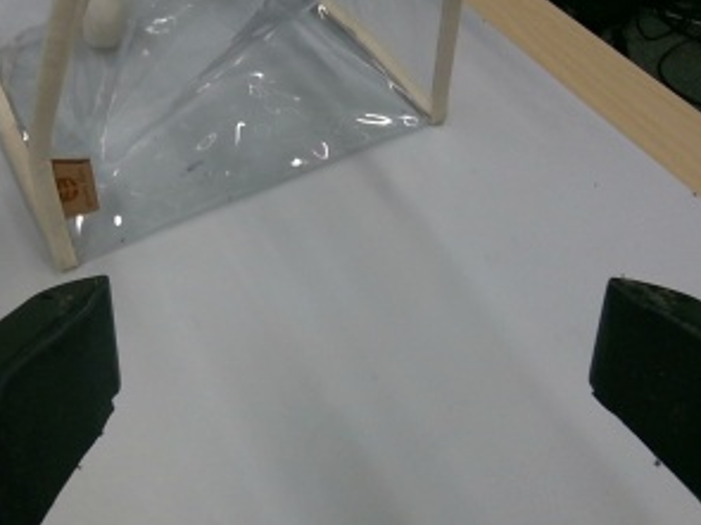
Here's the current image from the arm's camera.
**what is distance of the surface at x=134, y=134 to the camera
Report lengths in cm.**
31.4 centimetres

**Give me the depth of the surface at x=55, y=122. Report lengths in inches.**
8.6 inches

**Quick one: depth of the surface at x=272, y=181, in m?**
0.304 metres

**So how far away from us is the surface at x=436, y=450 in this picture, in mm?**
229 millimetres

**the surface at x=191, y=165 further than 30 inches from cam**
no

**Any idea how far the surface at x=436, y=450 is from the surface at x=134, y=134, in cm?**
25.2 centimetres

